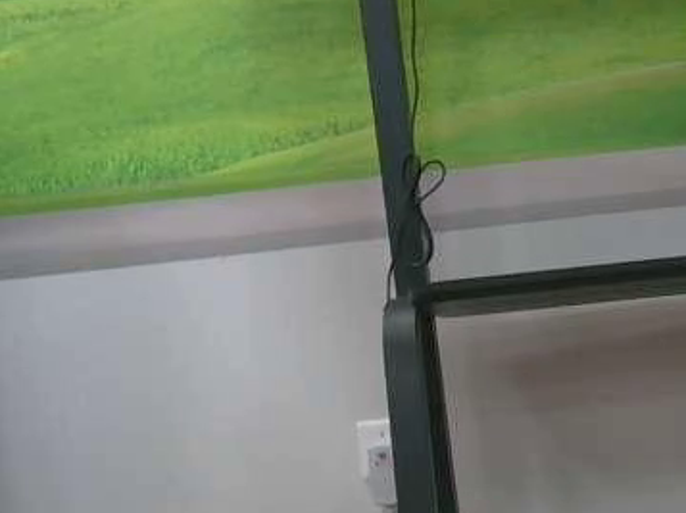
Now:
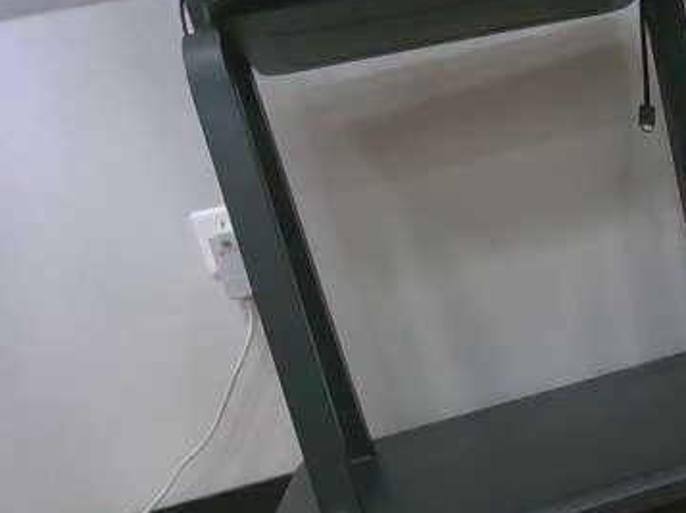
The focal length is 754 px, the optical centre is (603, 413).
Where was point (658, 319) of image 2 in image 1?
out of view
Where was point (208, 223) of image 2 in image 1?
[371, 433]
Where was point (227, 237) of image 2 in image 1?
[385, 450]
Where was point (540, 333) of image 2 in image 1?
out of view
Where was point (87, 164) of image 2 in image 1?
[283, 371]
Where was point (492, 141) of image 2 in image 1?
[637, 387]
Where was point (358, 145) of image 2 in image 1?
[514, 378]
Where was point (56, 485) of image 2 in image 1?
out of view
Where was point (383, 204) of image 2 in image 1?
[527, 433]
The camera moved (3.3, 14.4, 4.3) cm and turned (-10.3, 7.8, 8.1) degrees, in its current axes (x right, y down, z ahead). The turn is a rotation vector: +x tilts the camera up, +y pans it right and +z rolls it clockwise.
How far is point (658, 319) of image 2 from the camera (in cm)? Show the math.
In image 1: out of view, so can't triangulate
Estimated depth ≈ 112.4 cm
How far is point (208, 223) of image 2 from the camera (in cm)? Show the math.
In image 1: (371, 433)
Lens distortion: small
Without the rotation = (371, 433) rotated by (10.3, -7.8, -8.1) degrees = (246, 337)
Parallax in y = 337 − 223 = 114 px
Pixels from centre = 337 − 413 = -76 px
Depth = (focal length × move down − pixels from centre × move ahead) / parallax = (754 × 14.4 − (-76) × 4.3) / 114 = (10857.6 − (-326.8)) / 114 = 11184.4 / 114 = 98.1 cm
